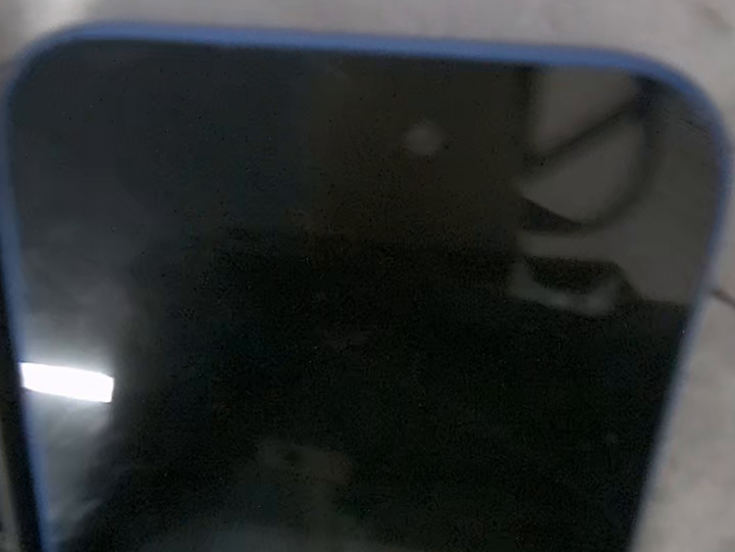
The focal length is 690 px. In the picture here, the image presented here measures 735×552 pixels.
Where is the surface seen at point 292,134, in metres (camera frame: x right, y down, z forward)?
(-0.008, -0.013, 0.066)

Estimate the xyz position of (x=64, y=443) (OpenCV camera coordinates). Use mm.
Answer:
(-36, 19, 78)

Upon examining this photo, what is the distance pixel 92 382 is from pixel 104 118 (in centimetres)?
2.8

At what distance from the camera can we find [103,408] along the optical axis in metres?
0.076

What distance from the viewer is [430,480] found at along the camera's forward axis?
0.079 m

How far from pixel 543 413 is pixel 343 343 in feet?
0.076

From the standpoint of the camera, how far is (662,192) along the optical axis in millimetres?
68

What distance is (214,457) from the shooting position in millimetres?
79

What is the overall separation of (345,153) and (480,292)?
0.019 meters

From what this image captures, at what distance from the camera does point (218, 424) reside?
0.253ft

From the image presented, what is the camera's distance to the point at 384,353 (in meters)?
0.074

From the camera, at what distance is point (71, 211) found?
6.8cm

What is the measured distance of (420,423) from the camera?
7.7 centimetres

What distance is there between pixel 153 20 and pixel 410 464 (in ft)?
0.176

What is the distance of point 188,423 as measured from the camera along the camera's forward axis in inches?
3.03

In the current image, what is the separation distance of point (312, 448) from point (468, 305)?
2.4 cm

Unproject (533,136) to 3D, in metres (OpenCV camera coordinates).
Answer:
(0.015, -0.012, 0.066)
